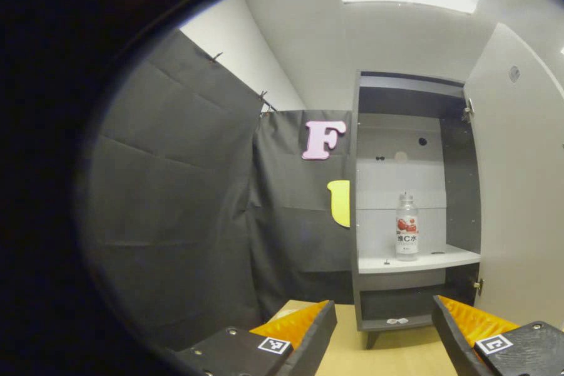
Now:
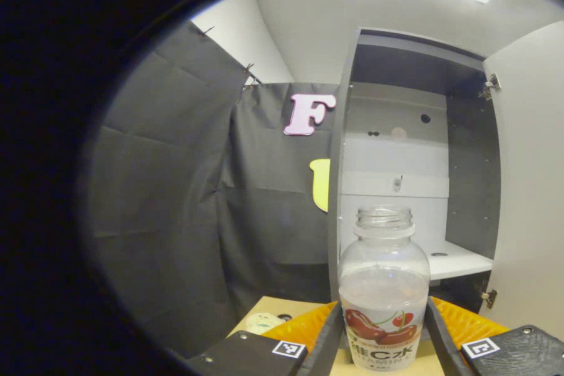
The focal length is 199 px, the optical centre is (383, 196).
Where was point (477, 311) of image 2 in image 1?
[474, 301]
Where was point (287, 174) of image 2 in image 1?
[308, 194]
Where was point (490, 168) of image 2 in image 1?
[473, 180]
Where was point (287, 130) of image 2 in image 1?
[304, 155]
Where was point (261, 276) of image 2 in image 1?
[287, 283]
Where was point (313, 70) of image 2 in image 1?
[323, 99]
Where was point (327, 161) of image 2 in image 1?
[343, 182]
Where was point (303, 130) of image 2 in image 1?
[319, 155]
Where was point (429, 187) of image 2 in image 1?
[429, 199]
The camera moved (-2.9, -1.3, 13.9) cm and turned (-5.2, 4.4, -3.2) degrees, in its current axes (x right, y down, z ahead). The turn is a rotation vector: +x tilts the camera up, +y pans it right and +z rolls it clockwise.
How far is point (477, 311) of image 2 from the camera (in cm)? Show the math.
In image 1: (474, 301)
Lens distortion: too large to triangulate
Depth by eye ≈ 39.8 cm
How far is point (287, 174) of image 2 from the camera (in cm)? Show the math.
In image 1: (308, 194)
Lens distortion: too large to triangulate
Depth by eye ≈ 89.8 cm
